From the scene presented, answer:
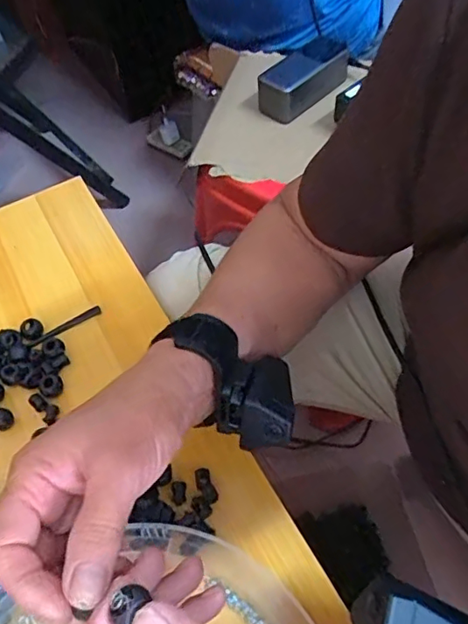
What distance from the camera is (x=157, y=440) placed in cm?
26.0

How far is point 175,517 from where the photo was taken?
0.346 m

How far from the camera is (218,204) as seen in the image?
701mm

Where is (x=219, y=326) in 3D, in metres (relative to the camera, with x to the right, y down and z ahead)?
(-0.009, 0.009, 0.329)

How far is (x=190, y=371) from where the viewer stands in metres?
0.299

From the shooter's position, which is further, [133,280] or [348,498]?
[348,498]

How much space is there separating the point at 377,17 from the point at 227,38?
260mm

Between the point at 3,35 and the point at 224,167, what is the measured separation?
1.315m

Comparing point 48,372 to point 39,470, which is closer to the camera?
point 39,470

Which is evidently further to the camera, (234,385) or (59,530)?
(234,385)

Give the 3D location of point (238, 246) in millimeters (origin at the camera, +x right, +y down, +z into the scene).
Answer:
(3, -49, 397)

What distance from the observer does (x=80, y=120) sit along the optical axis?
1.427 meters

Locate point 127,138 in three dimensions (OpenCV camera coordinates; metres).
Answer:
(-0.301, -0.490, 1.503)

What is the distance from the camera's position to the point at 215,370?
313 millimetres

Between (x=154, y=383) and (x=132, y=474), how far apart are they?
0.168 ft

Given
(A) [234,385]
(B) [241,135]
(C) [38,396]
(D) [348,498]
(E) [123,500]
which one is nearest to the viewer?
(E) [123,500]

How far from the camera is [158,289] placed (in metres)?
0.470

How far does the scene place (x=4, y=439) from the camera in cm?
39.8

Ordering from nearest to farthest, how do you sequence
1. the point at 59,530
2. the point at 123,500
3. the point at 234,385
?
the point at 123,500
the point at 59,530
the point at 234,385

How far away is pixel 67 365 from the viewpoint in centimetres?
42.2

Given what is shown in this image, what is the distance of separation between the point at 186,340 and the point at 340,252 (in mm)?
150

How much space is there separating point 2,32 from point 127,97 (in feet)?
1.440

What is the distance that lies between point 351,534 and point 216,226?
496mm
